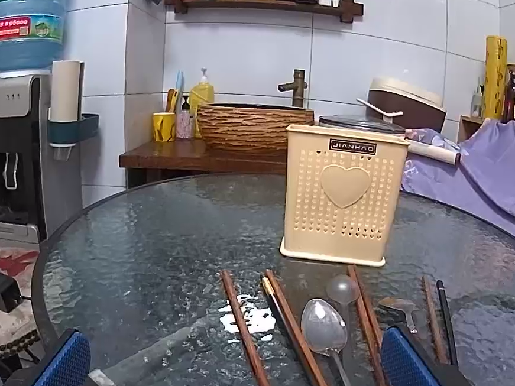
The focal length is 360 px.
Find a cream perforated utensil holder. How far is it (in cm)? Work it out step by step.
Position in the image: (343, 204)
Endpoints: (286, 189), (397, 201)
Apparent size = √((397 - 286)² + (201 - 189)²) = 112 px
Physical size ≈ 13.3 cm
Distance = focal length · physical size / apparent size = 360 · 13.3 / 112 = 42.8 cm
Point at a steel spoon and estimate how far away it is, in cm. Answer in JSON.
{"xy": [326, 338], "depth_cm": 28.2}
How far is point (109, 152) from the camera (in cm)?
111.5
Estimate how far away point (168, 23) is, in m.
1.318
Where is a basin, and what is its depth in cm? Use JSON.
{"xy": [256, 119], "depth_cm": 101.2}
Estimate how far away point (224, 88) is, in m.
1.401
